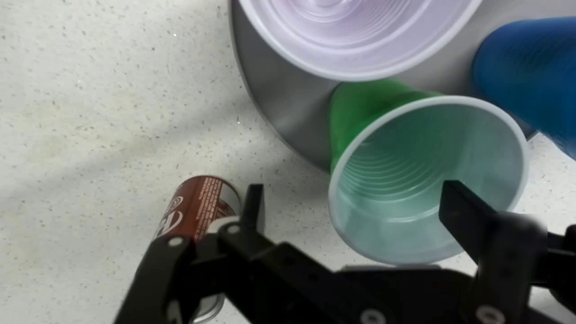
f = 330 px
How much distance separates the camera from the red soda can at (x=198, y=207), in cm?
22.9 centimeters.
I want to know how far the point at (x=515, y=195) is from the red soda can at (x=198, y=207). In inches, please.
7.4 inches.
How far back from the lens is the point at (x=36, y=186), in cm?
27.3 centimeters.
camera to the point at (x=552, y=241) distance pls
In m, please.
0.114 meters.
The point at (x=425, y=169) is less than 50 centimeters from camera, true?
Yes.
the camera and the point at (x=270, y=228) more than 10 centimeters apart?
Yes.
